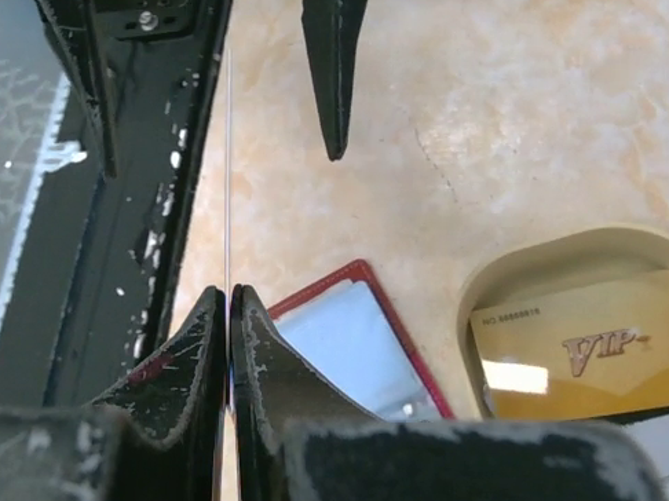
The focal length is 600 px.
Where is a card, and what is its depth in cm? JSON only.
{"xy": [592, 351], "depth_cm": 25.3}
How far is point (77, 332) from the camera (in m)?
0.389
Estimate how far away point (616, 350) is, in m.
0.250
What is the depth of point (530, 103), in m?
0.315
